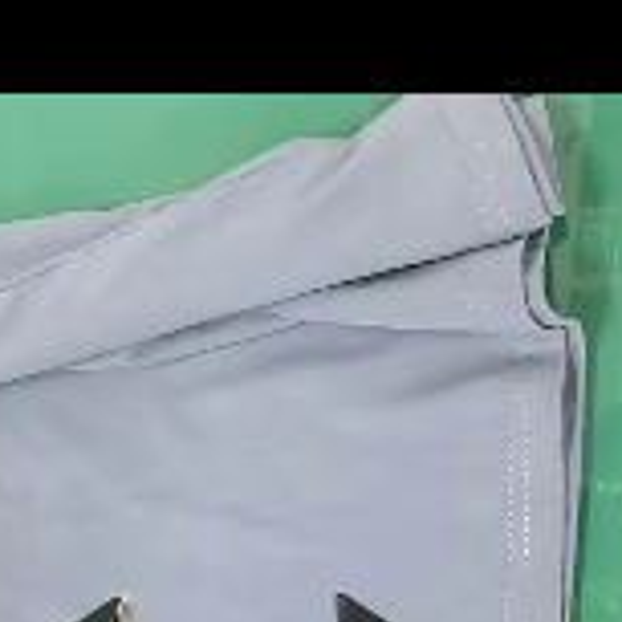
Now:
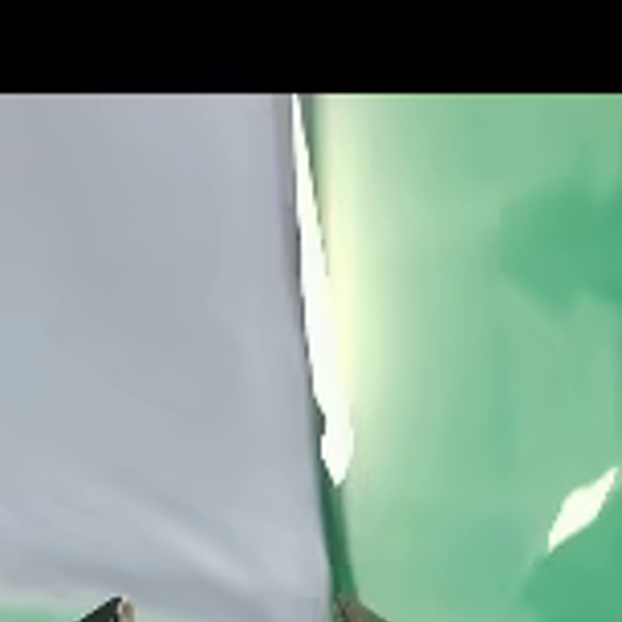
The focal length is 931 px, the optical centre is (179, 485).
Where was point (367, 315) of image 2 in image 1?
out of view
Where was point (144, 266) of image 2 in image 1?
out of view
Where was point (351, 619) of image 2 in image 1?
on the gripper
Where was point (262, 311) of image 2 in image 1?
out of view
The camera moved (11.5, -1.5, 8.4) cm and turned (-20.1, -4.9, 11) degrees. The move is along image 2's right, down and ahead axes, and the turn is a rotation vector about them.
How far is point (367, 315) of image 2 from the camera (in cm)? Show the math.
Match in image 1: out of view, so can't triangulate
Estimated depth ≈ 26.7 cm
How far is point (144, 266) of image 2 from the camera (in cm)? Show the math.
Match in image 1: out of view, so can't triangulate
Estimated depth ≈ 28.6 cm
